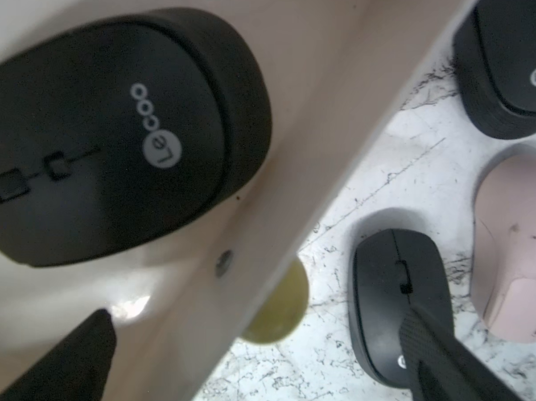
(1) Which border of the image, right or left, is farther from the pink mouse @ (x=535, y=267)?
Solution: left
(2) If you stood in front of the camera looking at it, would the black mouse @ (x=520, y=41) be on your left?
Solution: yes
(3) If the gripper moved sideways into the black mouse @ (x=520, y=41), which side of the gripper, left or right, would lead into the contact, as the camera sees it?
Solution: right
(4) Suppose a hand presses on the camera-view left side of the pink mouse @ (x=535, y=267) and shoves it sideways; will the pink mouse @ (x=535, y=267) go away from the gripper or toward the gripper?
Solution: away from the gripper
